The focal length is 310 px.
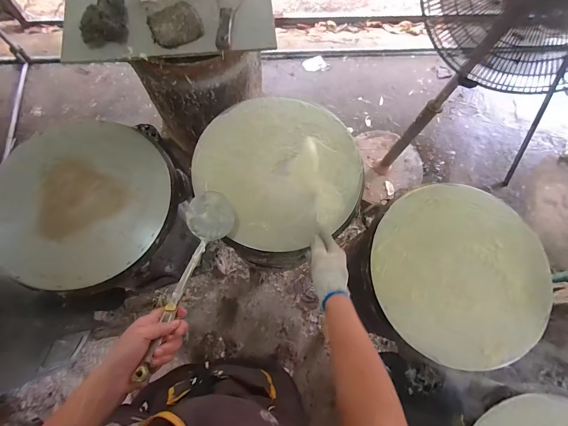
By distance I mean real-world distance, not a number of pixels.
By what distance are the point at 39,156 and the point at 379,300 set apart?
0.82 meters

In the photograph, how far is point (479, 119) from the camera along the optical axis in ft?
5.84

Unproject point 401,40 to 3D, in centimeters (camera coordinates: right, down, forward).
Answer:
(74.2, -108.9, 193.2)

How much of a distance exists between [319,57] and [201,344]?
1692 mm

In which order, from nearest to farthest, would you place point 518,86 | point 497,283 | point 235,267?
point 497,283 → point 518,86 → point 235,267

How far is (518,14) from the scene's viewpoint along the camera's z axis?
2.400ft

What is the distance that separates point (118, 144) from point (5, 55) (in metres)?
1.67

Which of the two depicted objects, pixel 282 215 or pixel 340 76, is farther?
pixel 340 76

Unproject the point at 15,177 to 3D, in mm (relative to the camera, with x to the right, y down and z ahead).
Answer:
(-590, -78, 672)

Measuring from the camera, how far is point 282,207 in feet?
2.34

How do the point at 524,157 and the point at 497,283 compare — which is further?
the point at 524,157

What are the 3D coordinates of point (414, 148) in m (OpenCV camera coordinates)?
(0.705, -0.350, 1.653)

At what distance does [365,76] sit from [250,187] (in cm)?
148.6

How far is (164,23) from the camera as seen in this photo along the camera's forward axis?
27.71 inches

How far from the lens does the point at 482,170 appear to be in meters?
1.69

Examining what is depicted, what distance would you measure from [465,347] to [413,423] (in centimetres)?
29.1

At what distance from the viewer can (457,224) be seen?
0.68m

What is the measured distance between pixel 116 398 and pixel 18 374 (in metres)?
0.68

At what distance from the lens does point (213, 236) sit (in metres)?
0.61

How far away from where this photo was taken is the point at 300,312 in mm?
1403

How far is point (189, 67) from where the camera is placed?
0.75 metres

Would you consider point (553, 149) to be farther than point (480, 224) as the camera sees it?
Yes

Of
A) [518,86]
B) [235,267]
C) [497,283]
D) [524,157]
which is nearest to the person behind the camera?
[497,283]
